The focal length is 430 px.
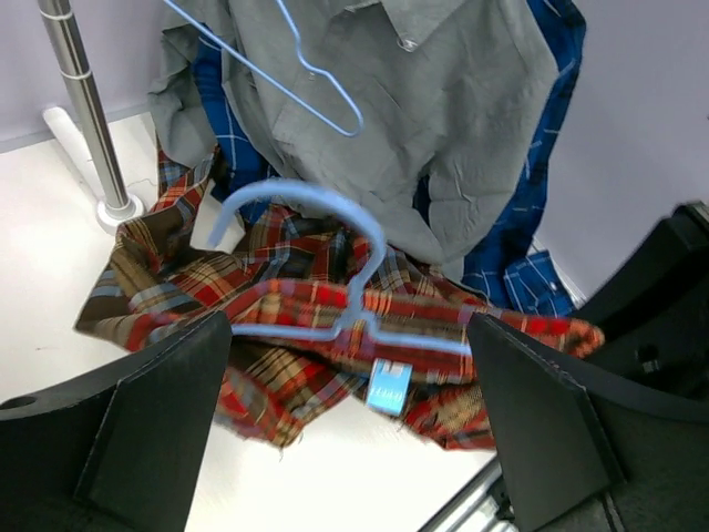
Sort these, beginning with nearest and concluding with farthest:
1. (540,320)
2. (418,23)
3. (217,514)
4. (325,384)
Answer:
1. (540,320)
2. (325,384)
3. (418,23)
4. (217,514)

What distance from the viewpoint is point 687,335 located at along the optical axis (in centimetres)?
17.1

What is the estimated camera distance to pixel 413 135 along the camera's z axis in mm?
506

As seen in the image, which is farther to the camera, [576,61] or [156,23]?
[156,23]

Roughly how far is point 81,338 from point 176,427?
0.495m

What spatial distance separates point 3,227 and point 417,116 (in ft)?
1.733

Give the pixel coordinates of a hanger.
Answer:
(290, 192)

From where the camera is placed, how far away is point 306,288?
0.757ft

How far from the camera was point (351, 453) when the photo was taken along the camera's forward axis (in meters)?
0.542

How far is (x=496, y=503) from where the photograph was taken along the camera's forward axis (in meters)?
0.566

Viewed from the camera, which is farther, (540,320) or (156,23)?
(156,23)

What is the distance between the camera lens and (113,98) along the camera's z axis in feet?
2.080

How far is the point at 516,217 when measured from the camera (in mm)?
625

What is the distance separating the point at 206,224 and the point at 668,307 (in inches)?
21.90

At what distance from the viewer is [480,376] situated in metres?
0.139

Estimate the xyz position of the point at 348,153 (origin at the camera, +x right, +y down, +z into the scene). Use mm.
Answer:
(-10, -144, 535)

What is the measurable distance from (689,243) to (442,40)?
1.069 feet

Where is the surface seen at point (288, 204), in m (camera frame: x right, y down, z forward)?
(-0.088, -0.085, 0.563)
